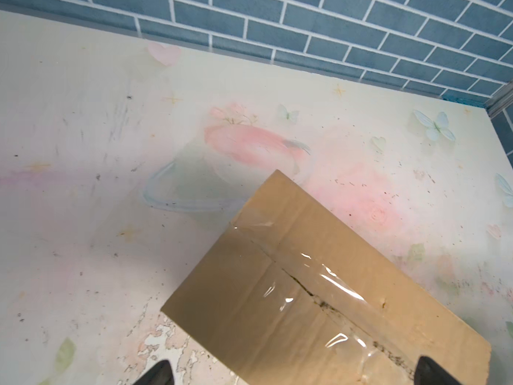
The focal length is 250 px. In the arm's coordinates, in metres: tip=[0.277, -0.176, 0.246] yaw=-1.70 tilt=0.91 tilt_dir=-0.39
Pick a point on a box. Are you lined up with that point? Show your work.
Box: pixel (292, 301)
Going straight down, the gripper lands at: (253, 358)
Offset right in the image: about 0.025 m
Offset up in the image: about 0.032 m
Image right, in the arm's axes = (cos(yaw), sin(yaw)) = (cos(-1.70), sin(-1.70)) = (-0.129, -0.992)
Image up, in the arm's axes = (-sin(yaw), cos(yaw)) = (0.992, -0.129)
Move = offset right * image right + offset up * image up = 0.025 * (-0.129, -0.992) + 0.032 * (0.992, -0.129) = (0.029, -0.029) m
Target = tip + move = (0.277, -0.176) + (0.029, -0.029) = (0.306, -0.205) m
Distance to move = sqrt(0.029^2 + (-0.029)^2) = 0.041 m
Lined up (within 0.02 m)? 0.041 >= 0.02, so no
